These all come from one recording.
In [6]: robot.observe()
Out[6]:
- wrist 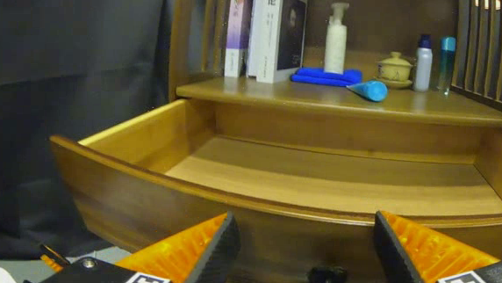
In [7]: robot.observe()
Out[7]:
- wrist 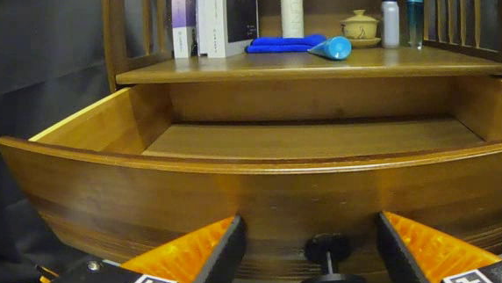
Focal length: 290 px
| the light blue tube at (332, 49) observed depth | 0.337 metres |
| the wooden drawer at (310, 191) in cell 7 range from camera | 0.138 metres |
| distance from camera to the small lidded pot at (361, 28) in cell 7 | 0.455 metres |
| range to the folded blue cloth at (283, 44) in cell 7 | 0.480 metres |
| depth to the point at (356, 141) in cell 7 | 0.369 metres |
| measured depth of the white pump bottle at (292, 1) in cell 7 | 0.477 metres |
